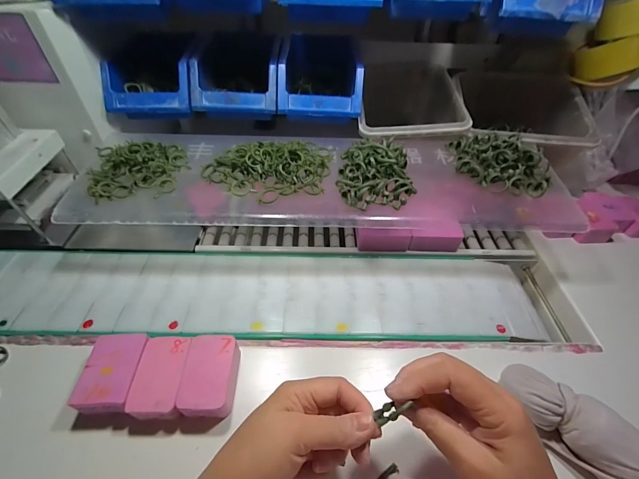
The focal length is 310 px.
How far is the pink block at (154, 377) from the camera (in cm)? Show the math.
Edge pixels: (164, 336), (149, 419)
Physical size: about 8.2 cm
Size in the image = sqrt((164 - 149)^2 + (419 - 336)^2) = 84 px
Distance from the camera = focal length * physical size / size in the image = 310 * 8.2 / 84 = 30.3 cm
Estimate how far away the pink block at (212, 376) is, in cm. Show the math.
Edge pixels: (216, 335), (203, 416)
Physical size: about 8.3 cm
Size in the image = sqrt((216 - 203)^2 + (416 - 335)^2) = 82 px
Distance from the camera = focal length * physical size / size in the image = 310 * 8.3 / 82 = 31.4 cm
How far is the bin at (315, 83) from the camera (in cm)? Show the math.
Edge pixels: (277, 79), (363, 79)
Physical size: about 13.8 cm
Size in the image = 363 - 277 = 86 px
Distance from the camera = focal length * physical size / size in the image = 310 * 13.8 / 86 = 49.7 cm
